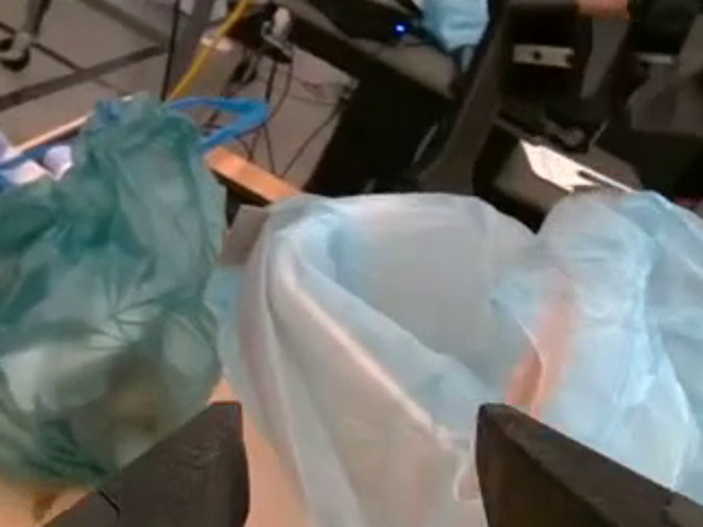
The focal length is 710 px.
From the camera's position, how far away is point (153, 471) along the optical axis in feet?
0.251

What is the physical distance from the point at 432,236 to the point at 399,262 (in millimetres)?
17

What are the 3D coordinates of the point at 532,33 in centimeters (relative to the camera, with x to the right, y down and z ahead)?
(10.2, -13.0, 42.2)

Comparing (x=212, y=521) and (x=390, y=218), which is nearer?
(x=212, y=521)

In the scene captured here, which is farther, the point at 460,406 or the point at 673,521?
the point at 460,406

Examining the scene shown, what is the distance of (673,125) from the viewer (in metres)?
0.344

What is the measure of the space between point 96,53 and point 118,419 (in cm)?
309.9

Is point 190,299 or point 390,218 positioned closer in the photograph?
point 390,218

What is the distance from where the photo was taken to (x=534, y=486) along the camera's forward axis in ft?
0.277

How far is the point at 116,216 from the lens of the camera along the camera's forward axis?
42.1 cm

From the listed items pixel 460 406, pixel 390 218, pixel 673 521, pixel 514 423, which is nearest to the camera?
pixel 673 521

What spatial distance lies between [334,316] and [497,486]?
0.376 ft

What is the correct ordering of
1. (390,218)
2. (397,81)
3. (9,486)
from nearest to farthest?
(390,218) < (9,486) < (397,81)

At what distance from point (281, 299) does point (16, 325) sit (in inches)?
9.40

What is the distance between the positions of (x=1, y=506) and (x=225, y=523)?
39.7 centimetres

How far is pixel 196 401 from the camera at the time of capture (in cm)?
43.9

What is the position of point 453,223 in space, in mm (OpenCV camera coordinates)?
(38, -15, 270)

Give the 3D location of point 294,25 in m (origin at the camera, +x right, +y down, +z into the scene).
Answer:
(-0.092, -0.378, 1.150)

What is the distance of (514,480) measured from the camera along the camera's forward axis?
90 millimetres

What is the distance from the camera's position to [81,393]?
375 mm

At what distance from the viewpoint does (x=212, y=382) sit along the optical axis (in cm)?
44.5

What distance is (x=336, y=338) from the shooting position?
0.663 feet

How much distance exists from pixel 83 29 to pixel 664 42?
11.149 feet
